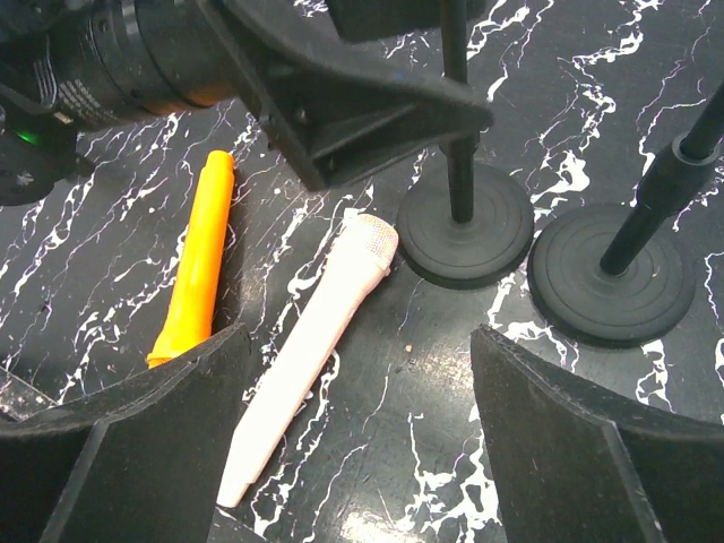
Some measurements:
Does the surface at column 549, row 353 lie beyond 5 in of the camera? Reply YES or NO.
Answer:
YES
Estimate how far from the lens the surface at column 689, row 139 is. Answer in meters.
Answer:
That's 0.188 m.
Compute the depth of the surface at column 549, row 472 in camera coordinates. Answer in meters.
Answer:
It's 0.085 m away.
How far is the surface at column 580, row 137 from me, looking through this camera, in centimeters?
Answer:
It's roughly 37.3 cm from the lens.
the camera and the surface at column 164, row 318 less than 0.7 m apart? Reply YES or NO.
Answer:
YES
